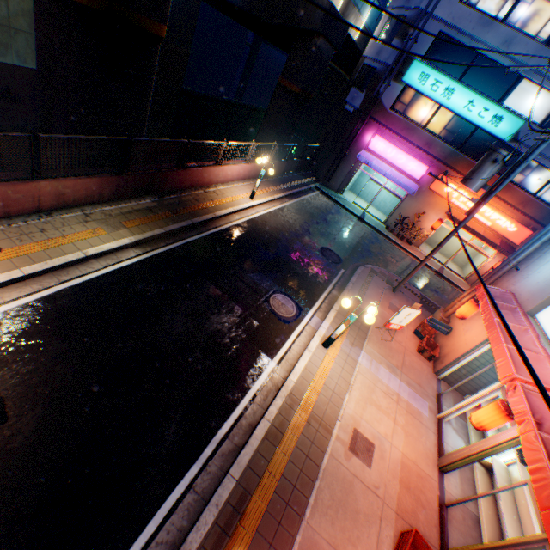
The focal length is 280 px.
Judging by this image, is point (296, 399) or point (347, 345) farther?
point (347, 345)

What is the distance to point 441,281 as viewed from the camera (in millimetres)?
19641

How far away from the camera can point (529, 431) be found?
482 centimetres

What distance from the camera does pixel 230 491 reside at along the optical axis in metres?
5.10

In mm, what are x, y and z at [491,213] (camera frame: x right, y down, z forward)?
(14921, -4242, 18984)

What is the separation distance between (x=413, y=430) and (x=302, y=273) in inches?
266

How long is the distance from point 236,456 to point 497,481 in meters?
7.11

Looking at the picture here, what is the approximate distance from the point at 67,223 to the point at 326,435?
9136 mm

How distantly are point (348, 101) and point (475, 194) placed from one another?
38.6 ft

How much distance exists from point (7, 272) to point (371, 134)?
72.3 ft

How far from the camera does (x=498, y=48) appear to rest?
15953mm

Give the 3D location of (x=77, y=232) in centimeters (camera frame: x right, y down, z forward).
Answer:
(-563, -122, 786)

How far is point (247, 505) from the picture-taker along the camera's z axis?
506 cm

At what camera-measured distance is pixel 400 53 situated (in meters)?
18.0

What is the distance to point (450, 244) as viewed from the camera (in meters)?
23.6

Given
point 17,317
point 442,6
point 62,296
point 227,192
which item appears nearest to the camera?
point 17,317

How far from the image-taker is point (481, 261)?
69.8ft

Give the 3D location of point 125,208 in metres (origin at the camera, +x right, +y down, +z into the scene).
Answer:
(-5.18, -2.32, 9.56)

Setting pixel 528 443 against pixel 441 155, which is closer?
pixel 528 443

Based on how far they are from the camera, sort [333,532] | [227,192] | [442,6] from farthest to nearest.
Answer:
[442,6] > [227,192] > [333,532]

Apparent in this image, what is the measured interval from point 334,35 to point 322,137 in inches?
302

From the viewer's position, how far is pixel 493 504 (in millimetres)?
7414

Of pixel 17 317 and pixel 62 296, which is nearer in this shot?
pixel 17 317
